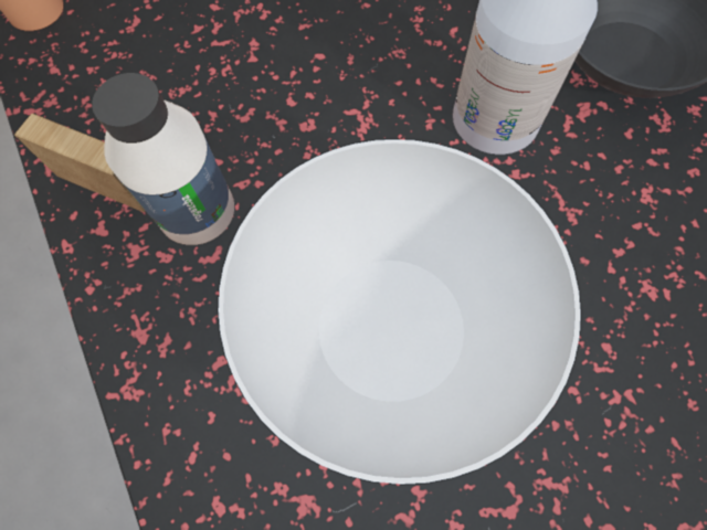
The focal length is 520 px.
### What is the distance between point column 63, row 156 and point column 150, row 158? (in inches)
3 inches.

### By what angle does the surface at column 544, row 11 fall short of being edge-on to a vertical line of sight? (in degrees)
31°.

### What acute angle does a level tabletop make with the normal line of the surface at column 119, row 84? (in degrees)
90°.

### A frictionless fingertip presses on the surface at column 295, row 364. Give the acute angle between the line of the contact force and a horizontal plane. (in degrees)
44°.

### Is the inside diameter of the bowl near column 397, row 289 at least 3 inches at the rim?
Yes.

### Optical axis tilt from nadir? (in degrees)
22°.

